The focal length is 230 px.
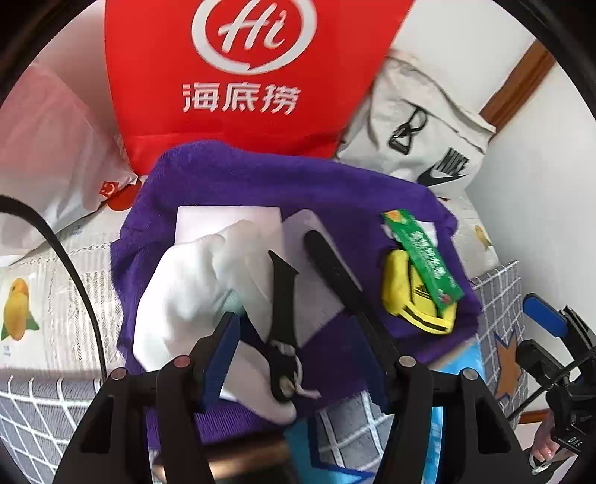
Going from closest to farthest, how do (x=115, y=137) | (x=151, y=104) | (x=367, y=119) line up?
(x=151, y=104) → (x=115, y=137) → (x=367, y=119)

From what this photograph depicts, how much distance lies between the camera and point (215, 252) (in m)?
0.129

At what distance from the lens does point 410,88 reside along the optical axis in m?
0.183

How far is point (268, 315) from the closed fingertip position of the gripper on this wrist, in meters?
0.020

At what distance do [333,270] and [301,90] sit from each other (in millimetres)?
160

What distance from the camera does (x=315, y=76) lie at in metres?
0.143

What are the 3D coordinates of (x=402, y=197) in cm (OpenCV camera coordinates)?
(13.7, -7.8, 26.1)

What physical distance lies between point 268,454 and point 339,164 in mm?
257

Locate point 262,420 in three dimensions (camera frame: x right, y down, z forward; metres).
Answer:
(-0.018, 0.090, 0.104)

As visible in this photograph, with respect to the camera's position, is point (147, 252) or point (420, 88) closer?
point (147, 252)

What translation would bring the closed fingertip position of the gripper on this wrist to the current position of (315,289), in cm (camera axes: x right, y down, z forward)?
(1.8, -0.9, 6.0)

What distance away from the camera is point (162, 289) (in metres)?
0.103

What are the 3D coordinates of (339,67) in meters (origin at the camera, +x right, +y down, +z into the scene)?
(0.037, -0.157, 0.137)

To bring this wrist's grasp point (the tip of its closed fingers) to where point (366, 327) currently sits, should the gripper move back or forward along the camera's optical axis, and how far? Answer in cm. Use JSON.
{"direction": "back", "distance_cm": 3.7}

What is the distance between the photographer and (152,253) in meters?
0.138

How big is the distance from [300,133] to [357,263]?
14.0 centimetres

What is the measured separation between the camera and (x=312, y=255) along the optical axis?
196mm

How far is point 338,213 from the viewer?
23.7 cm

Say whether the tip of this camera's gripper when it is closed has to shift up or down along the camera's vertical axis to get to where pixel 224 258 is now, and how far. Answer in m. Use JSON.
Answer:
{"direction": "up", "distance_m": 0.035}

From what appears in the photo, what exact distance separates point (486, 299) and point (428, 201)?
0.632 feet

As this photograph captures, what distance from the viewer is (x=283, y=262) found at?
0.516 ft

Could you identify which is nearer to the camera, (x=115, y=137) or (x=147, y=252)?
(x=147, y=252)

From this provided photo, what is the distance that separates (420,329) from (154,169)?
296 millimetres

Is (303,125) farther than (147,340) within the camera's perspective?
Yes

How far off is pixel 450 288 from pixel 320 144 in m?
0.214

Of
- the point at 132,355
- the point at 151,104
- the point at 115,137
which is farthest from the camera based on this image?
the point at 115,137

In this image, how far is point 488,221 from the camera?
0.481 metres
